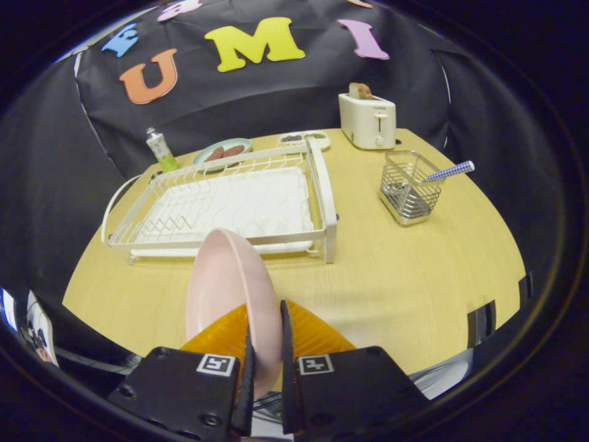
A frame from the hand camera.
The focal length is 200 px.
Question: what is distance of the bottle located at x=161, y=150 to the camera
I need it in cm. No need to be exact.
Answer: roughly 50 cm

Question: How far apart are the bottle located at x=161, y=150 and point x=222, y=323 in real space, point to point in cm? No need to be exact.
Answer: roughly 65 cm

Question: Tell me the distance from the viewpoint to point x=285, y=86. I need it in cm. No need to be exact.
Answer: roughly 58 cm

